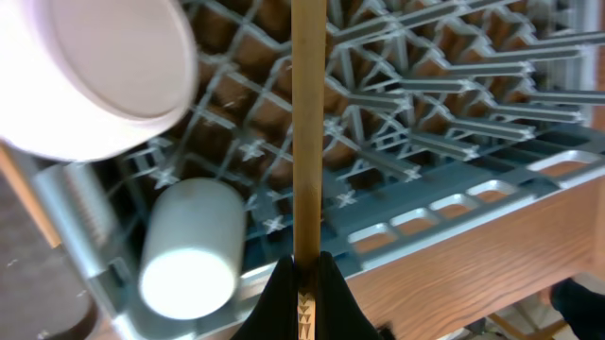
what depth is the spot at [120, 229] at
Give it in cm. 21.2
Estimate, in the real 3D scene, the distance from the spot at [175, 304] to the spot at [376, 219]. Give it in cm. 17.1
Estimate the distance between the camera and the spot at [376, 219]. Give it in cm. 27.0
Taking depth into account, what's the distance between the spot at [534, 216] and the spot at [217, 24] in cm? 45.9
Along the viewing direction, how far away is the spot at [175, 304] in cm? 18.7
For this image, determine the depth of the spot at [322, 299]. Give it in cm. 6.7
What's the camera's distance to the spot at [534, 216] in cm? 41.4
